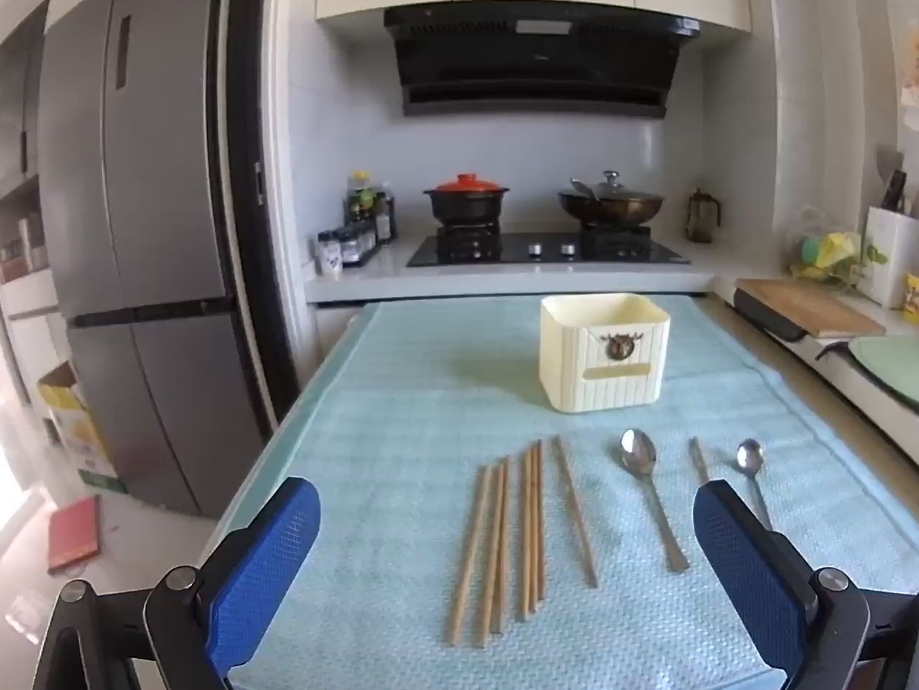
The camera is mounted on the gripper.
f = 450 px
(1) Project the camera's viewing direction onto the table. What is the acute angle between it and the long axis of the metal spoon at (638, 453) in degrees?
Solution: 5
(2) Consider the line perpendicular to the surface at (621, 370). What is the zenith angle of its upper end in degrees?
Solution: 88
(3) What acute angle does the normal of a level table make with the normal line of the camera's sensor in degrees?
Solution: 66
